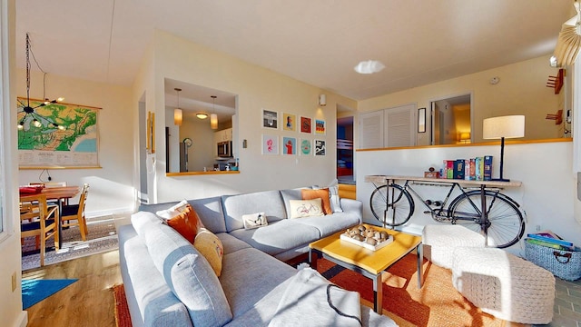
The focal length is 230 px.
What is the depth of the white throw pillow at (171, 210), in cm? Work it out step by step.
Opposite edges: (158, 217), (189, 203)
Physical size ≈ 29.2 cm
Size in the image = √((189 − 158)² + (217 − 203)²) = 34 px
Depth = focal length × physical size ÷ size in the image = 230 × 29.2 ÷ 34 = 197.5 cm
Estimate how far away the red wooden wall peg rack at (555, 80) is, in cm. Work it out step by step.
Opposite edges: (562, 68), (554, 94)
Physical size ≈ 41.2 cm
Size in the image = √((562 − 554)² + (94 − 68)²) = 27 px
Depth = focal length × physical size ÷ size in the image = 230 × 41.2 ÷ 27 = 351.0 cm
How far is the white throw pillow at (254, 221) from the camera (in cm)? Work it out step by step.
Opposite edges: (242, 222), (267, 218)
Physical size ≈ 29.0 cm
Size in the image = √((267 − 242)² + (222 − 218)²) = 25 px
Depth = focal length × physical size ÷ size in the image = 230 × 29.0 ÷ 25 = 266.8 cm
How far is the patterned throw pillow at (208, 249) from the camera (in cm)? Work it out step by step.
Opposite edges: (195, 235), (222, 270)
Physical size ≈ 30.5 cm
Size in the image = √((222 − 195)² + (270 − 235)²) = 44 px
Depth = focal length × physical size ÷ size in the image = 230 × 30.5 ÷ 44 = 159.4 cm
